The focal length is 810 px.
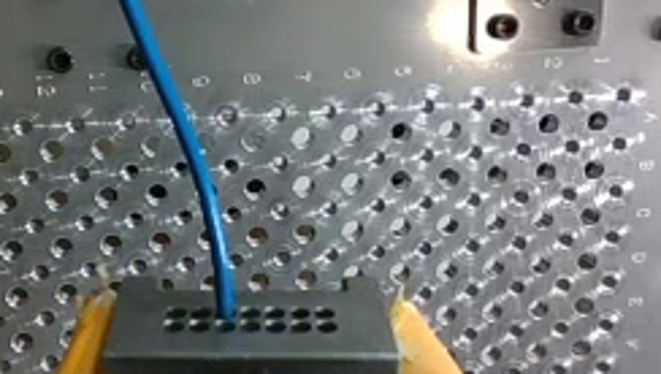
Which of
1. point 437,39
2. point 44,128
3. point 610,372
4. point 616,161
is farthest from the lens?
point 610,372

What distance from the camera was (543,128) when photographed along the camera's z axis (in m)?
0.351

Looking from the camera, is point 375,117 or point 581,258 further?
point 581,258

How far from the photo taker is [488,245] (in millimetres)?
354

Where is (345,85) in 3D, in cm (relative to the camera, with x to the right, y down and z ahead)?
(0.6, -4.0, 32.8)

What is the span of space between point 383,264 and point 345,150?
0.052 m

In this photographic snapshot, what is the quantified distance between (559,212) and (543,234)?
0.037 ft

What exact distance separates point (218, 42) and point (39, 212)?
0.324 ft

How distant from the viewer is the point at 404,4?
32.5 centimetres

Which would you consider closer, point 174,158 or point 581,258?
point 174,158

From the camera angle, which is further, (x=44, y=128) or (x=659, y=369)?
(x=659, y=369)

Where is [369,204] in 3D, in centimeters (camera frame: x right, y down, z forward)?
(1.6, 0.7, 34.3)

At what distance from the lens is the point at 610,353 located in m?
0.376

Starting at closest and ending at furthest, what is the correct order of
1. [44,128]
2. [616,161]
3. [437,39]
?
[44,128] → [437,39] → [616,161]

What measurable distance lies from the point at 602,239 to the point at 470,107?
0.275 ft

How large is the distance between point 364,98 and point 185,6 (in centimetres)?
7.9

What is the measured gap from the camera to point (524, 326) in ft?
1.199

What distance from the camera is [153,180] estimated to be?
322mm

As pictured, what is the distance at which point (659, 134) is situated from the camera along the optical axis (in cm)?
35.6

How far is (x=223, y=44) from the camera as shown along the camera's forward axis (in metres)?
0.316

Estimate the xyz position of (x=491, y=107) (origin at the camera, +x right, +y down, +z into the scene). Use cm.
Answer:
(6.4, -3.2, 34.0)

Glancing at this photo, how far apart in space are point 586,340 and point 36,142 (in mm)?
250

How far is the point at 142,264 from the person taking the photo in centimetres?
33.2
